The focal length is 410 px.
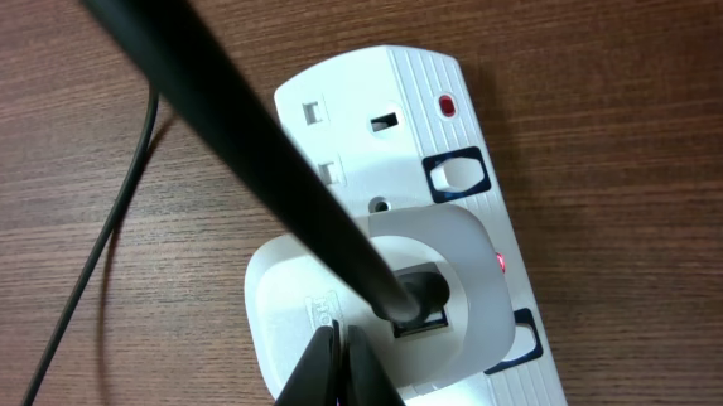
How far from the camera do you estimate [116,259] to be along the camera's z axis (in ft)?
0.591

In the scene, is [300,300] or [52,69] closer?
[300,300]

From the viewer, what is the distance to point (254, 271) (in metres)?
0.108

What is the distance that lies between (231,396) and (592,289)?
144 millimetres

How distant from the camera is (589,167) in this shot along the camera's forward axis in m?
0.148

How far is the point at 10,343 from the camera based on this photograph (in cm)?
18.6

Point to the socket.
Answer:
[428, 109]

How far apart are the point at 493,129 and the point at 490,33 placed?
3.7cm

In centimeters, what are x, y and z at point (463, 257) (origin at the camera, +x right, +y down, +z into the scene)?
(2.4, 1.3, 9.9)

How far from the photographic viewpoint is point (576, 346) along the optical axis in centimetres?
14.5

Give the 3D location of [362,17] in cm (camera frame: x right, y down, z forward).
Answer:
(0.0, -7.7, 16.7)

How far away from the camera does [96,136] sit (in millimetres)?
186

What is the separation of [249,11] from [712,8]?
0.570 ft

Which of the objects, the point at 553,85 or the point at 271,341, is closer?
the point at 271,341

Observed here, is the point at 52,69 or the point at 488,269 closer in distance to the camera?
the point at 488,269

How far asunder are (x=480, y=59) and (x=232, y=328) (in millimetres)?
146

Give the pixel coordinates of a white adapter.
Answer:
[308, 329]

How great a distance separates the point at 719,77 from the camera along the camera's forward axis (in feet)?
0.468

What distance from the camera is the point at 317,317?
10.1 cm
